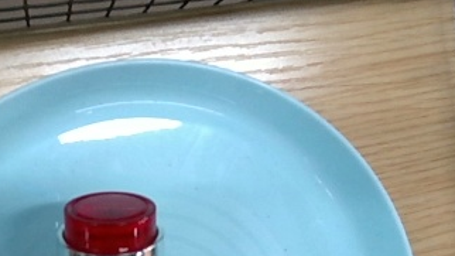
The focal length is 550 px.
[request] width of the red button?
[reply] 22 millimetres
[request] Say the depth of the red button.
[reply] 132 millimetres
